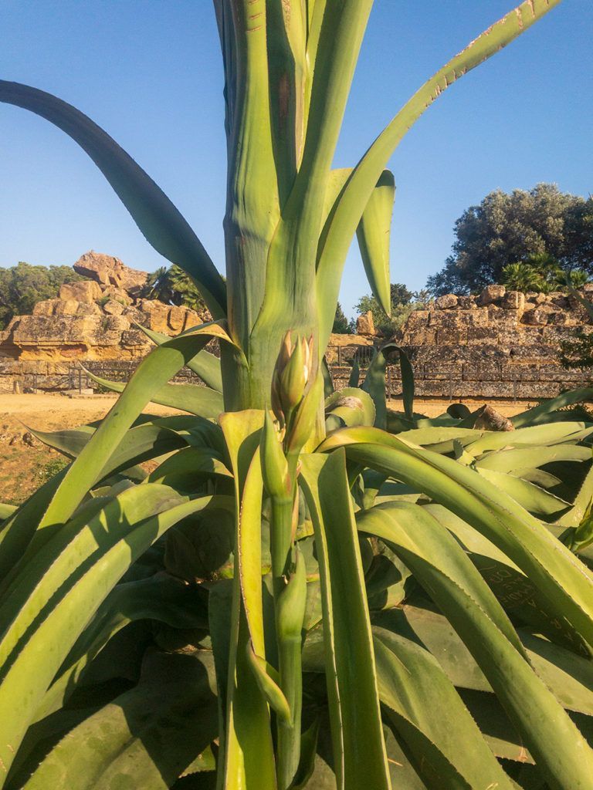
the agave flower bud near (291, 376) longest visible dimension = 0.2 metres
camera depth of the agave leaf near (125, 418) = 2.0 metres
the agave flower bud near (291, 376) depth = 2.0 metres
